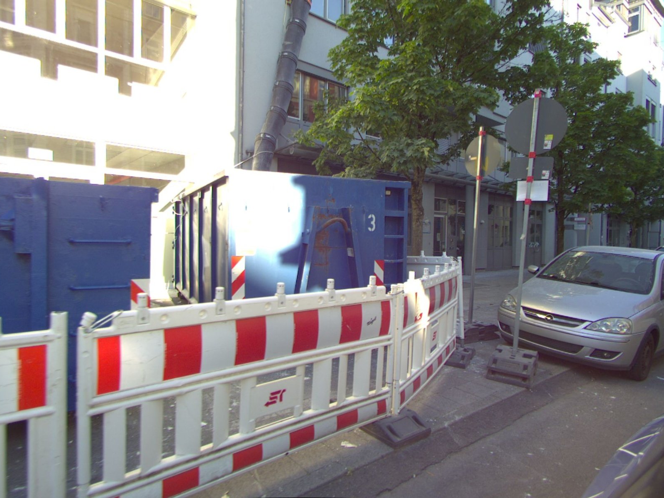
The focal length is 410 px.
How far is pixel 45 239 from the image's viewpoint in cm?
263

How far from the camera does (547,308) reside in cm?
521

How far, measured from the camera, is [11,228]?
243cm

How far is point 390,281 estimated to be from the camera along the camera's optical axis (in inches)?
209

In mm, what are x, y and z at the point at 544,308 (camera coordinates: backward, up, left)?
(-5263, -702, -2584)

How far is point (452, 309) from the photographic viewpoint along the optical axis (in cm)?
820

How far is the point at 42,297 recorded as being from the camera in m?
2.48

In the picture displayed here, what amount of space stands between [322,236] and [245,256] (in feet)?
3.06

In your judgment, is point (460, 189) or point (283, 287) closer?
point (283, 287)

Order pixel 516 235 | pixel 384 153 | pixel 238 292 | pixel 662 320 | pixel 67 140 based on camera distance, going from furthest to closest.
pixel 516 235 > pixel 67 140 > pixel 384 153 > pixel 662 320 > pixel 238 292

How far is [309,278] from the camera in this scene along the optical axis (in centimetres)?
475

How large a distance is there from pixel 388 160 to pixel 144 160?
25.8ft

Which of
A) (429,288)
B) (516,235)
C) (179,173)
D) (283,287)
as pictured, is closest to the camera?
(429,288)

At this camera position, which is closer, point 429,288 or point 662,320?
point 429,288

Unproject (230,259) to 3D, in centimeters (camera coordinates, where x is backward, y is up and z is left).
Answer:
(-433, -10, 108)

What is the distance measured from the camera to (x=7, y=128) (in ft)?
25.6

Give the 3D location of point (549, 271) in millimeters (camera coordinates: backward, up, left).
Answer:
(-6258, -308, -3155)

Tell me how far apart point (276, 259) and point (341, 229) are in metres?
0.90

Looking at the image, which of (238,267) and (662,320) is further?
(662,320)

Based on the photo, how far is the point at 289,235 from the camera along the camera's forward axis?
464 cm

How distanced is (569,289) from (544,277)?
0.58 meters

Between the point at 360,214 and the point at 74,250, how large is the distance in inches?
126

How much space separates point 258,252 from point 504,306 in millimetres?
3387
